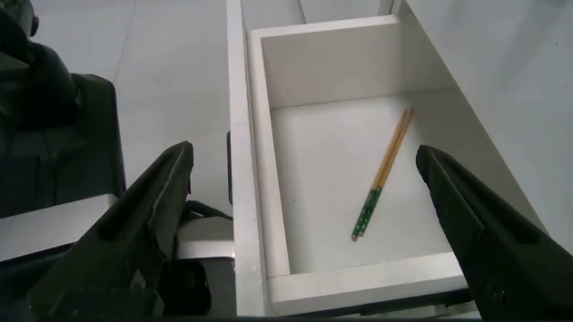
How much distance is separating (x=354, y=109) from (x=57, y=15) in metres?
1.691

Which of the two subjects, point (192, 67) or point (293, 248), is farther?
point (192, 67)

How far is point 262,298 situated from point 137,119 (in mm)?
1003

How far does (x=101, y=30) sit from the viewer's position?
4.313 ft

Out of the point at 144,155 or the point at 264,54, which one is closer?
the point at 264,54

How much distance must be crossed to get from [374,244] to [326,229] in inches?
2.34

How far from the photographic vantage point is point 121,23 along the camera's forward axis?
1.330 m

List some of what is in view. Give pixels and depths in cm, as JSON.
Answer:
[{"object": "chopsticks", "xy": [384, 174], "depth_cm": 40.3}]

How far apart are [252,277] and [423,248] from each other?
235mm

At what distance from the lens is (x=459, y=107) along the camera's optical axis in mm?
467

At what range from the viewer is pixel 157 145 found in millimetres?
964

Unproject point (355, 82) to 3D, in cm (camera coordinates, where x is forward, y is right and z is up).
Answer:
(44.9, 10.5, 12.1)

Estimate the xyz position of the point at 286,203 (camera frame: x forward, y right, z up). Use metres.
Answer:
(0.388, 0.000, -0.056)

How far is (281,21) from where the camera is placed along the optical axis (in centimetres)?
122.5

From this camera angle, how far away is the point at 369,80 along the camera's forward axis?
0.450 metres

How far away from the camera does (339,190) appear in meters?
0.394

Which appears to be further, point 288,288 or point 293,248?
point 293,248

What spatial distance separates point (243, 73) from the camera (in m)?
0.303
